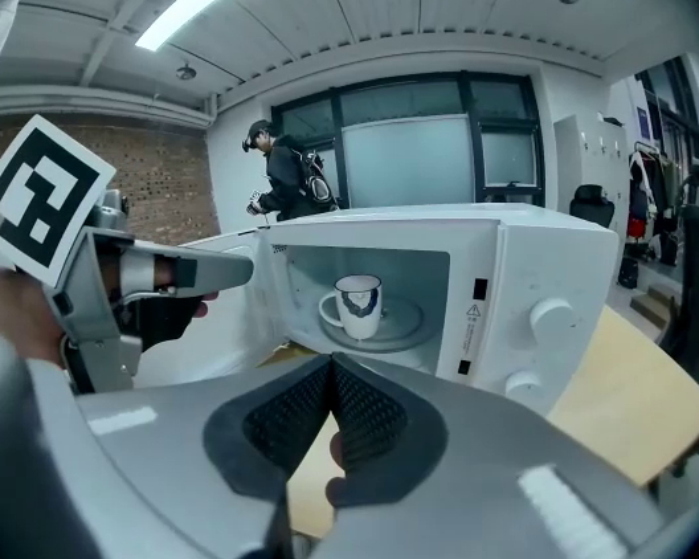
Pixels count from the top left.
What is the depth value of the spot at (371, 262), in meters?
0.54 meters

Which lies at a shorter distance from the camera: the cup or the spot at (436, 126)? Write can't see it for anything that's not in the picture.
the cup

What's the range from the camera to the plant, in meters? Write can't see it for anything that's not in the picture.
can't see it

